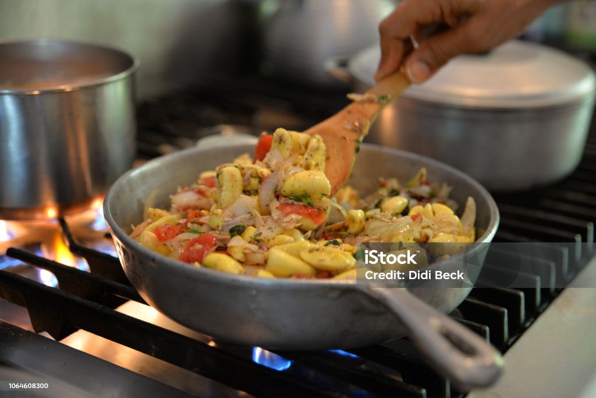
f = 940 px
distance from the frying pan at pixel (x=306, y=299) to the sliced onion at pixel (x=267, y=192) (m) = 0.139
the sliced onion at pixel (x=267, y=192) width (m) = 0.012
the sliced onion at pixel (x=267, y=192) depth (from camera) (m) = 0.680
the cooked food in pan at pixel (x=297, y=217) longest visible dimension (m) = 0.243
